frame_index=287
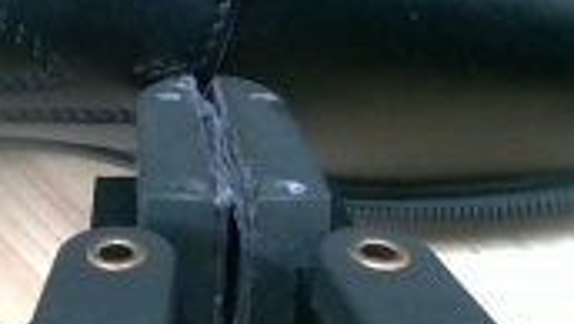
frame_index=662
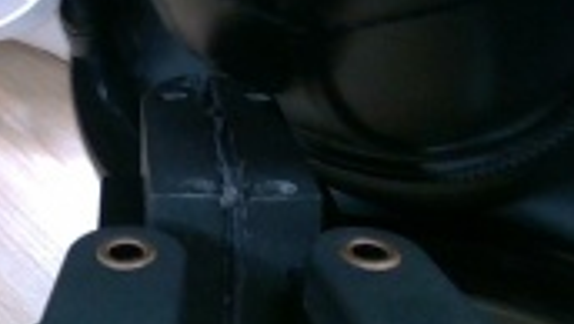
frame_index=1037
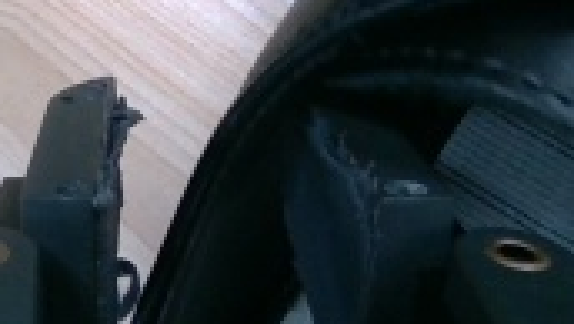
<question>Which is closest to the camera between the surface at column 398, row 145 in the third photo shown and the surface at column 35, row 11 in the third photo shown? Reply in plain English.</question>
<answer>the surface at column 398, row 145 in the third photo shown</answer>
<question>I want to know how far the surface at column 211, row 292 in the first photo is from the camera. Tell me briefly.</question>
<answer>Looks like 8 centimeters.</answer>
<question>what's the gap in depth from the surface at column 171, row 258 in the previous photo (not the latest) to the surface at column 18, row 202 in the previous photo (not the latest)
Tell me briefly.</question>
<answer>By about 20 centimeters.</answer>
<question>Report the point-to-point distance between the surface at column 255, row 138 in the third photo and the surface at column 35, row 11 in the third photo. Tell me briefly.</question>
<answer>Close to 13 centimeters.</answer>
